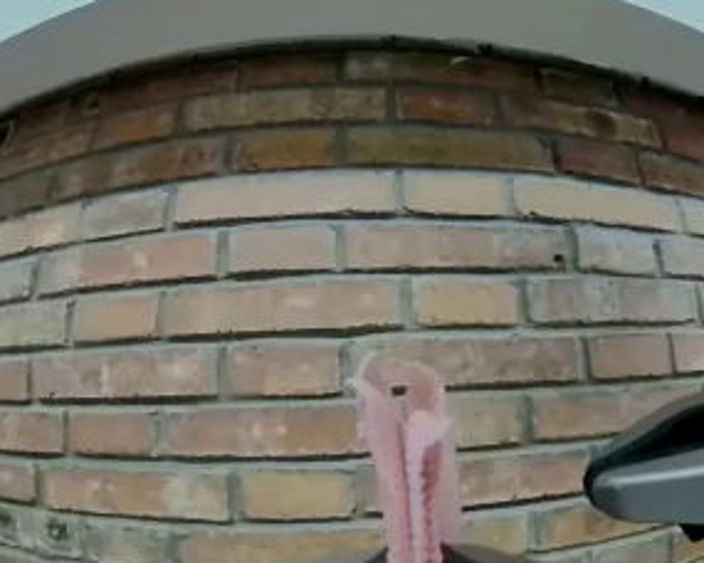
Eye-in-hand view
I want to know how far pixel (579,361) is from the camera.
334 mm.
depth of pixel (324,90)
432 mm.
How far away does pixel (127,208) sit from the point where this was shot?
407 mm.
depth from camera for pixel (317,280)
371 mm.
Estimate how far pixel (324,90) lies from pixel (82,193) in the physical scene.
309 mm.
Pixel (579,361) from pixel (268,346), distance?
316 mm.
